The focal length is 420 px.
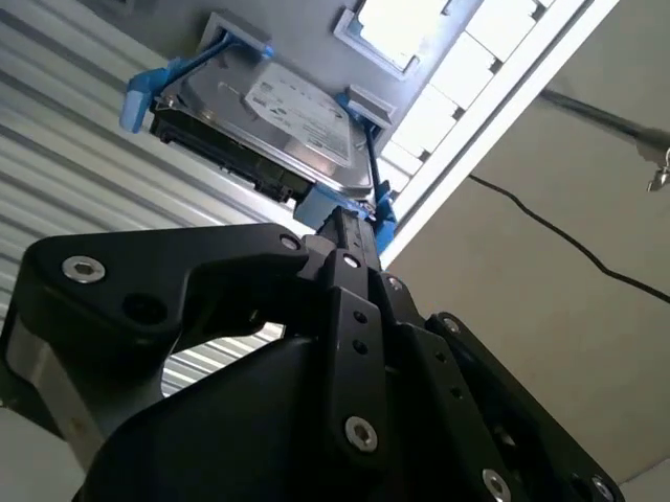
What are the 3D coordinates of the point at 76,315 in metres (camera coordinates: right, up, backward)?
(-0.040, -0.010, -0.064)

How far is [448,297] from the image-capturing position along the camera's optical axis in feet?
4.744

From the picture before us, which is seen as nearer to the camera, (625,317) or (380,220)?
(380,220)

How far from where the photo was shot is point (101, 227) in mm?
357

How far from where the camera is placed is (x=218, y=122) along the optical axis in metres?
0.164

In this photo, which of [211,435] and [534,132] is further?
[534,132]

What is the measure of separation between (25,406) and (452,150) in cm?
31.0

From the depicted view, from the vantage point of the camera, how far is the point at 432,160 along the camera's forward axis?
329 millimetres

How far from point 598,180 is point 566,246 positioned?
0.231 meters

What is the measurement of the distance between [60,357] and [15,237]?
1.242 ft

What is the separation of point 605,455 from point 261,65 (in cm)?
245.3

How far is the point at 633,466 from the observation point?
202.2 cm

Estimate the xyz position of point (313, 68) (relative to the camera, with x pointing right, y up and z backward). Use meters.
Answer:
(-0.013, 0.124, -0.285)

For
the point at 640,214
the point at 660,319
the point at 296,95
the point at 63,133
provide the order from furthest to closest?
the point at 660,319 > the point at 640,214 > the point at 63,133 > the point at 296,95

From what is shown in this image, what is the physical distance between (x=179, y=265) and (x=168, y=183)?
280mm

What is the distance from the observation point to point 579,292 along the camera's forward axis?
1.435m

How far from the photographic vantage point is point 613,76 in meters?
1.060

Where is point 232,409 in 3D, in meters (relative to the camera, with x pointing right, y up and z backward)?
(-0.016, -0.026, -0.067)

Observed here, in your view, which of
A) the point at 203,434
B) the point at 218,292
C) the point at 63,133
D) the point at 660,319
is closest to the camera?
the point at 203,434

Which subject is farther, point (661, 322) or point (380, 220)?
point (661, 322)

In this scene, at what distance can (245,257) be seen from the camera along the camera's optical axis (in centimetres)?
9.6

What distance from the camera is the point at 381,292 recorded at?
121mm

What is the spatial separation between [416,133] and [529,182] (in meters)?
1.038
